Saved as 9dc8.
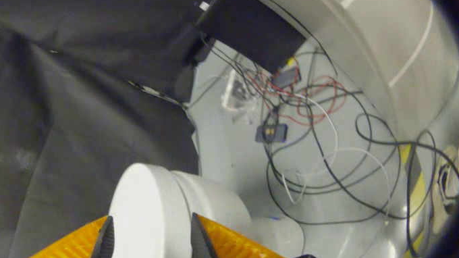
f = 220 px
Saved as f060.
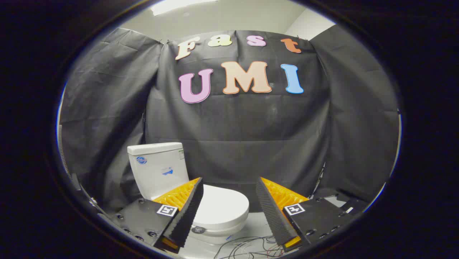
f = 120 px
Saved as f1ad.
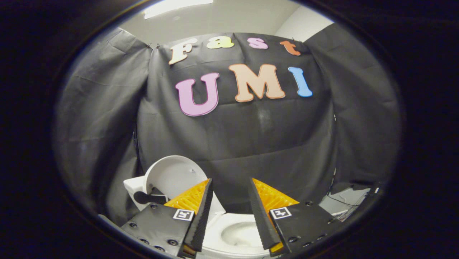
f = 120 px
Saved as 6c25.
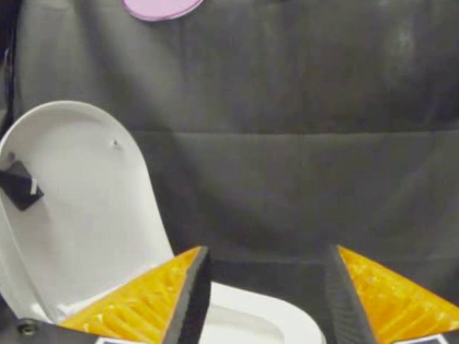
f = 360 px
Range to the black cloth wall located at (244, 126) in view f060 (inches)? around 31.2in
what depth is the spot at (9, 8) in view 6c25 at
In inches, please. around 31.9in
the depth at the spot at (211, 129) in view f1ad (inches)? around 26.8in
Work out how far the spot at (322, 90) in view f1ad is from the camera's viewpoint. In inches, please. around 27.6in
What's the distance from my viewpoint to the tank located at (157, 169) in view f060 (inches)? around 21.0in
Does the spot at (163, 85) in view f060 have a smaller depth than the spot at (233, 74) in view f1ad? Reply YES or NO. NO
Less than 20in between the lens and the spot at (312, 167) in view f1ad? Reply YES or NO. NO
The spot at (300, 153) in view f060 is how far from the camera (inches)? around 30.0in
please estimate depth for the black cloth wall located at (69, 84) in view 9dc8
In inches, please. around 29.4in
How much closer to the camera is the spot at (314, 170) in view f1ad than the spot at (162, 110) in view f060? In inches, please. 6.9in
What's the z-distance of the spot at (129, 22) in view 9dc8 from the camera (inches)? around 33.7in
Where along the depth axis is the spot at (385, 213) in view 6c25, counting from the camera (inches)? around 31.6in
